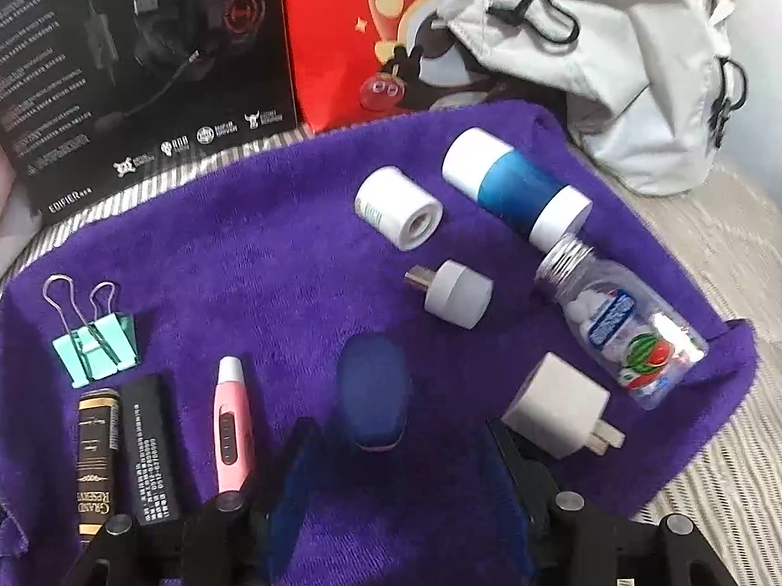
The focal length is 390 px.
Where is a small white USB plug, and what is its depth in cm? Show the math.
Location: (456, 294)
Edges: (409, 270), (486, 308)
Size in pixels = sqrt((486 - 409)^2 + (308 - 270)^2) = 86 px
Physical size: about 3.6 cm
Distance from the camera = focal length * physical size / size in pixels = 390 * 3.6 / 86 = 16.3 cm
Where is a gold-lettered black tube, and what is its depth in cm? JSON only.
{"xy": [97, 461], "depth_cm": 11.6}
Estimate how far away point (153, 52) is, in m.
0.150
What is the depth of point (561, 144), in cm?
19.2
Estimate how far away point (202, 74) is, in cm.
18.0
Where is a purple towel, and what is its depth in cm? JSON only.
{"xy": [279, 269], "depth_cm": 17.6}
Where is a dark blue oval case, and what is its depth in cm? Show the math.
Location: (372, 400)
Edges: (370, 451), (377, 332)
Size in pixels = sqrt((377 - 370)^2 + (451 - 332)^2) = 119 px
Physical size: about 3.7 cm
Distance from the camera = focal length * physical size / size in pixels = 390 * 3.7 / 119 = 12.1 cm
